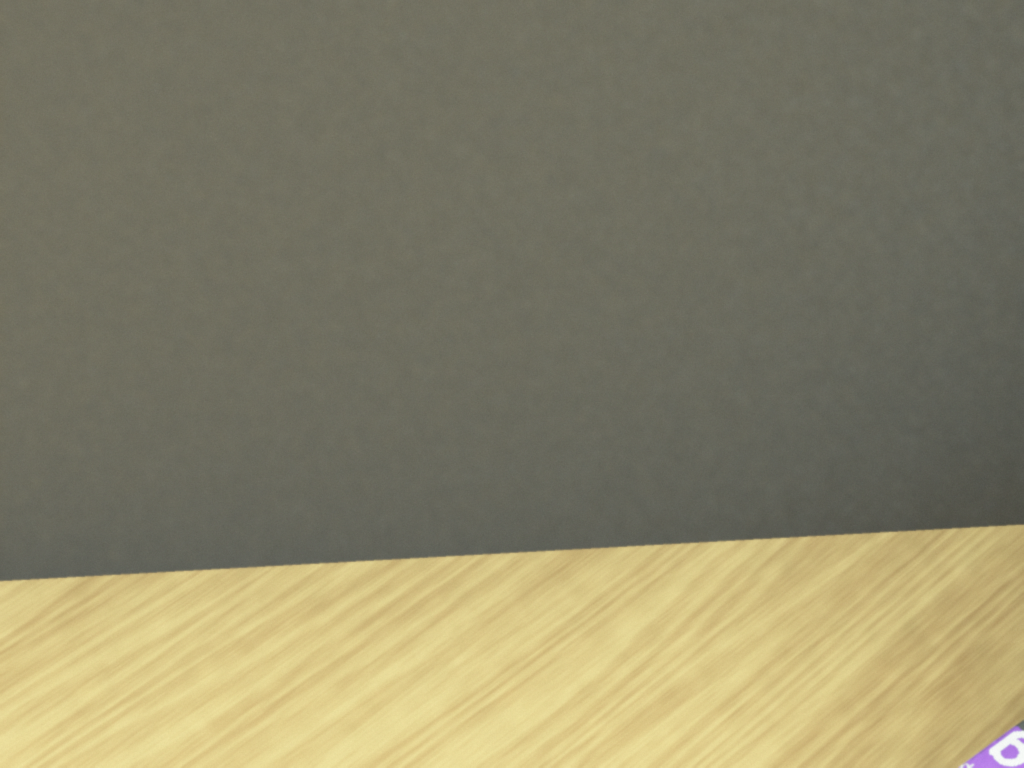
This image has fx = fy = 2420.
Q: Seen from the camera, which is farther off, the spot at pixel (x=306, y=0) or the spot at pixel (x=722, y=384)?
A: The spot at pixel (x=722, y=384)
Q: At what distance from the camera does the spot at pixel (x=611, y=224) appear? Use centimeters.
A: Roughly 55.8 cm
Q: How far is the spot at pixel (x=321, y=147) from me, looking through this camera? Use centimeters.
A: Roughly 53.3 cm
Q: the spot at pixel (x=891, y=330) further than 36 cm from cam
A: Yes
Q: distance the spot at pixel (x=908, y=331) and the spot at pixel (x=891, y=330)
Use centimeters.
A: Roughly 0.4 cm
